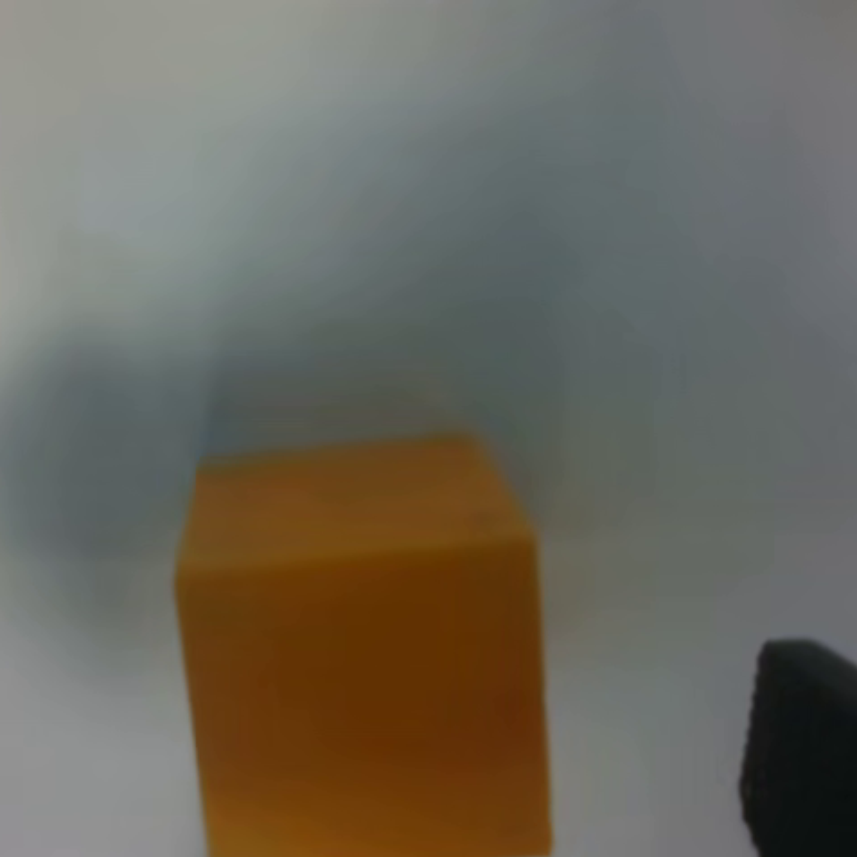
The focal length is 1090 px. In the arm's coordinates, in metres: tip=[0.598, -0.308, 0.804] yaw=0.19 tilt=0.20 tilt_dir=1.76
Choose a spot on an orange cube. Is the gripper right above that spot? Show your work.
Orange cube: at (360, 647)
Where the gripper would land: (336, 699)
Gap right in the image ≈ 0.003 m
Gap up in the image ≈ 0.006 m
Image right, in the arm's axes = (cos(yaw), sin(yaw)) = (cos(0.19), sin(0.19)) = (0.982, 0.189)
Image up, in the arm's axes = (-sin(yaw), cos(yaw)) = (-0.189, 0.982)
Move = gap right · image right + gap up · image up = 0.003 · (0.982, 0.189) + 0.006 · (-0.189, 0.982) = (0.002, 0.006) m
Goal = tip + move = (0.598, -0.308) + (0.002, 0.006) = (0.600, -0.302) m
Length of the move = √(0.002² + 0.006²) = 0.006 m
Lined up (within 0.02 m)? 0.006 < 0.02, so yes
